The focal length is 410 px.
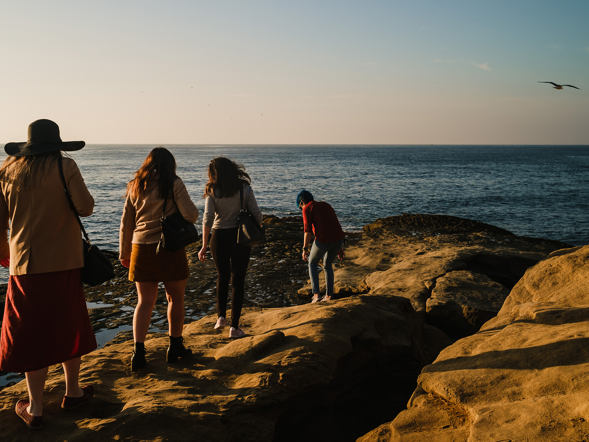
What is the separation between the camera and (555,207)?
25.4m

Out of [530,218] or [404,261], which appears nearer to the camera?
[404,261]

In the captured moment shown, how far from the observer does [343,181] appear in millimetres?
40505

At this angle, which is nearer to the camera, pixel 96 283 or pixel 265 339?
pixel 96 283

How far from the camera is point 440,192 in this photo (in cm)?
3356

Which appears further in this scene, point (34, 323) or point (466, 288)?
point (466, 288)

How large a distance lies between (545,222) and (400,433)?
21.6 m

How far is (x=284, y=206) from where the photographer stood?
24542 millimetres

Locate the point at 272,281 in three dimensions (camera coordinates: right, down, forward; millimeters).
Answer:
(-492, 1355, 9238)

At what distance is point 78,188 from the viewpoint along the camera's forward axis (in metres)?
2.87

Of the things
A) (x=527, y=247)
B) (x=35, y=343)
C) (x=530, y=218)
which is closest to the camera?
(x=35, y=343)

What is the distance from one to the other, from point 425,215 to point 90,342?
1579cm

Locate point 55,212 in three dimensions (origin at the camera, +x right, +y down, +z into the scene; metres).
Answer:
(-1.66, -0.06, 2.82)

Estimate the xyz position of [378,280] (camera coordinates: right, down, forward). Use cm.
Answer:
(156, 111, 779)

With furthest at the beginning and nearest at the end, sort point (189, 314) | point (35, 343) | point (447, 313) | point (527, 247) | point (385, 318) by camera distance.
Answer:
1. point (527, 247)
2. point (189, 314)
3. point (447, 313)
4. point (385, 318)
5. point (35, 343)

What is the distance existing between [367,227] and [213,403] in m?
13.4

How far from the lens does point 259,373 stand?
3513 millimetres

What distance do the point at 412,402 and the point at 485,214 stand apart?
22.4m

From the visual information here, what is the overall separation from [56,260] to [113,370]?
57.4 inches

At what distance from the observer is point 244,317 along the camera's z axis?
551 cm

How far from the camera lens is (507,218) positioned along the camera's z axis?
22.1 metres

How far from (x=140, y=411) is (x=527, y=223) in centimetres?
2192

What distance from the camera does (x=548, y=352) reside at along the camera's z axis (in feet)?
9.87
